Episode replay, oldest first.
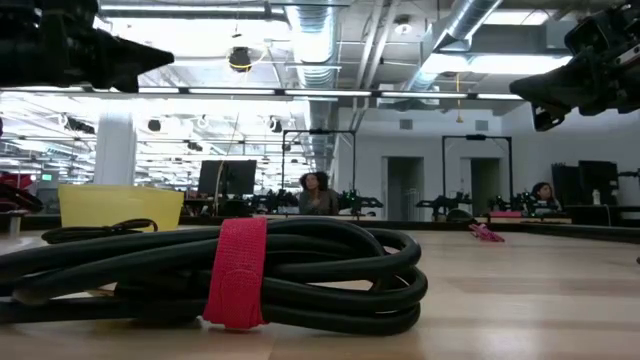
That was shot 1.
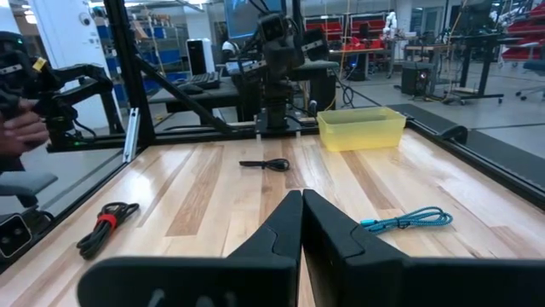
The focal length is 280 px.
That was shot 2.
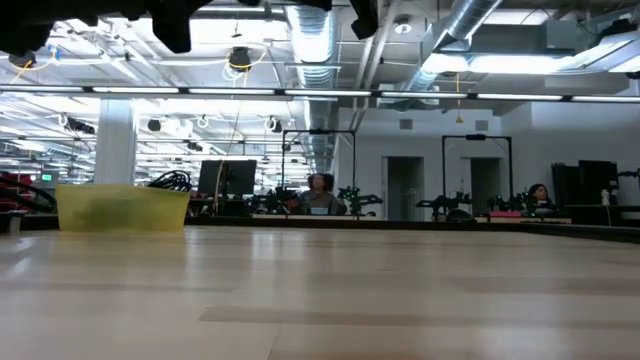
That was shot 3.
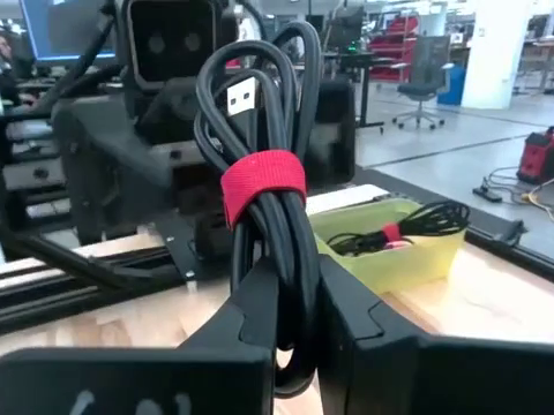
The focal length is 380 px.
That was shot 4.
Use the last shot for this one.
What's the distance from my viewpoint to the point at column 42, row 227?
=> 16.5 centimeters
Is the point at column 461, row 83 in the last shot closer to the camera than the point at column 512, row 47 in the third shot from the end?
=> no
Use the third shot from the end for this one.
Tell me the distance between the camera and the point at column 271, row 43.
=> 53.8 centimeters
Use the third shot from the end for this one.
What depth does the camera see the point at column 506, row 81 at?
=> 417.8 centimeters
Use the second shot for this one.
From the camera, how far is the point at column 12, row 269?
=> 33.8 centimeters
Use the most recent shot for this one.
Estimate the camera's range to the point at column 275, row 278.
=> 8.9 centimeters
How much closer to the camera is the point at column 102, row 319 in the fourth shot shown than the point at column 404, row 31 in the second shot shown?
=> 370.9 centimeters
